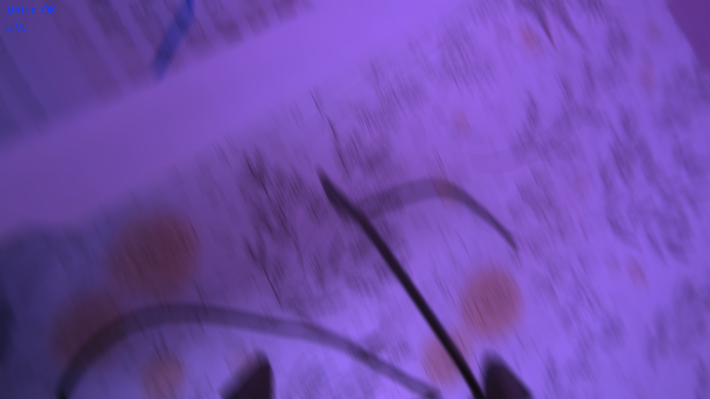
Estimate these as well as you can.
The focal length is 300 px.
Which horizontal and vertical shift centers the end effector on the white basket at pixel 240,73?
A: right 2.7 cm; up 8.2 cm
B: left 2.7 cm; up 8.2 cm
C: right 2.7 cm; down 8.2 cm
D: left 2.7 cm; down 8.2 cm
B

